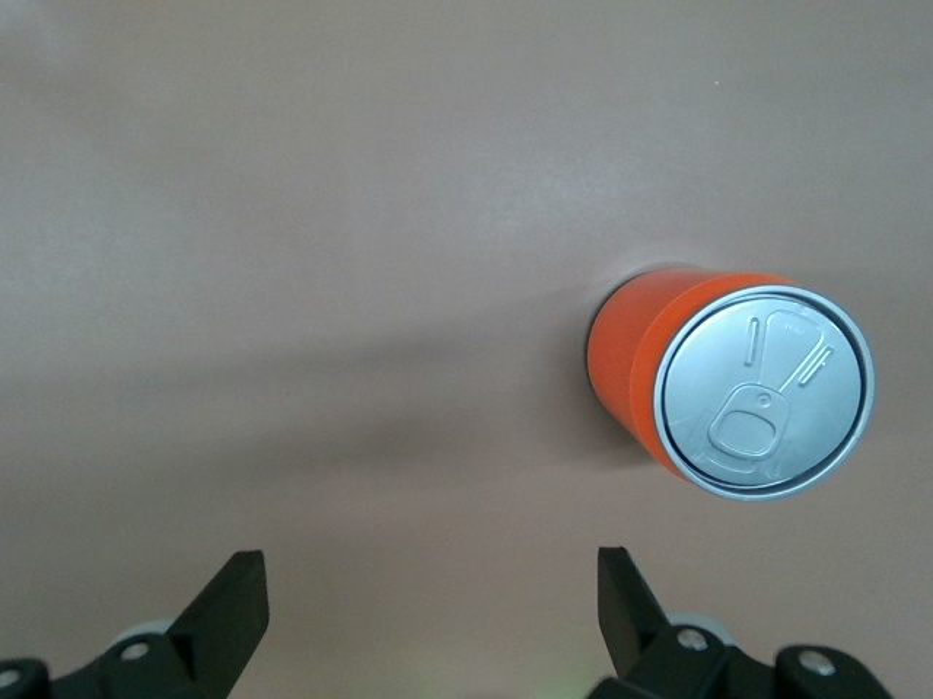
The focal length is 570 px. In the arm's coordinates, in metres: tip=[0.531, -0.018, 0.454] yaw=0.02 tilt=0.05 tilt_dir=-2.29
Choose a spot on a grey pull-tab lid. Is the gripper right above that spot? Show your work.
Grey pull-tab lid: pixel (766, 379)
Where the gripper would land: (469, 344)
Gap right in the image ≈ 0.224 m
Gap up in the image ≈ -0.001 m
Image right, in the arm's axes = (cos(yaw), sin(yaw)) = (cos(0.02), sin(0.02)) = (1.000, 0.020)
Image up, in the arm's axes = (-sin(yaw), cos(yaw)) = (-0.020, 1.000)
Move = gap right × image right + gap up × image up = 0.224 × (1.000, 0.020) + (-0.001) × (-0.020, 1.000) = (0.224, 0.003) m
Goal = tip + move = (0.531, -0.018) + (0.224, 0.003) = (0.755, -0.015) m
Length of the move = √(0.224² + 0.003²) = 0.224 m
Lined up (within 0.02 m)? 0.224 ≥ 0.02, so no
